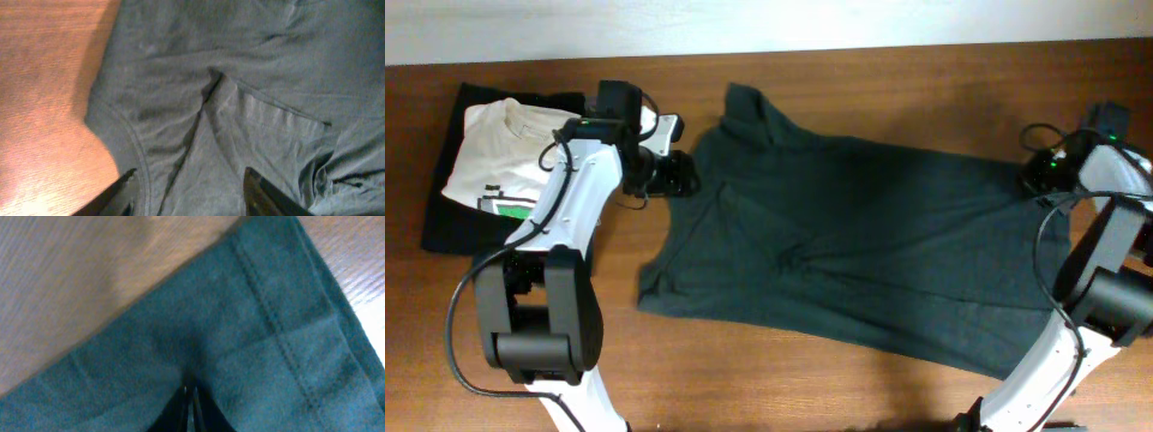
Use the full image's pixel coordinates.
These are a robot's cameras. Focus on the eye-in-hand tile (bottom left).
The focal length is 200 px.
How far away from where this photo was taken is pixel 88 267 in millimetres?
97

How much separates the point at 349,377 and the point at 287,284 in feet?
0.162

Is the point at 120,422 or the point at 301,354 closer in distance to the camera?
the point at 301,354

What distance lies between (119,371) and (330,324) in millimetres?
102

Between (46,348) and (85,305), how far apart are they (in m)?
0.038

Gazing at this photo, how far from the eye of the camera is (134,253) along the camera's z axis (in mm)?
91

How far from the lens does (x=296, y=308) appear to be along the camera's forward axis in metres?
0.084

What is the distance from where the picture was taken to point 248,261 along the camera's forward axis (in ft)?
0.271

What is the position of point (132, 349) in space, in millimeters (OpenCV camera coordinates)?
(-31, 13, 100)

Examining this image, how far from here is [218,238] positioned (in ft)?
0.271

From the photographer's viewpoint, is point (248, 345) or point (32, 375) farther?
point (32, 375)

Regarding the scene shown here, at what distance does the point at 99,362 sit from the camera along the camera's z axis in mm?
106

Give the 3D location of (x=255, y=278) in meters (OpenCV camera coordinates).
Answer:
(0.027, -0.019, 0.084)

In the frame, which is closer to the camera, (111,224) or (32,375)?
(111,224)

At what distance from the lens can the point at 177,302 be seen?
9.1cm

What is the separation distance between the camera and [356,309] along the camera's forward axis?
78mm

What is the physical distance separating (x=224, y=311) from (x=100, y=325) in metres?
0.063

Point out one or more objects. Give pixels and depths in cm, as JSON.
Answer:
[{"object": "fabric", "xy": [180, 336], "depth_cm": 9.5}]
